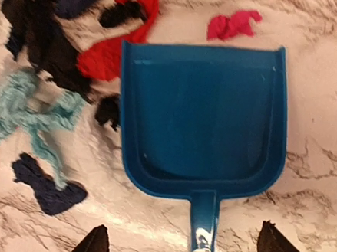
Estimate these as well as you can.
(1) What's the distance to the blue dustpan at (202, 117) from the camera position? Answer in a sentence.
Solution: I'd say 0.195 metres.
(2) State whether the blue dustpan at (202, 117) appears left or right of the gripper. Tell me briefly.
Solution: Right, as far as I can tell.
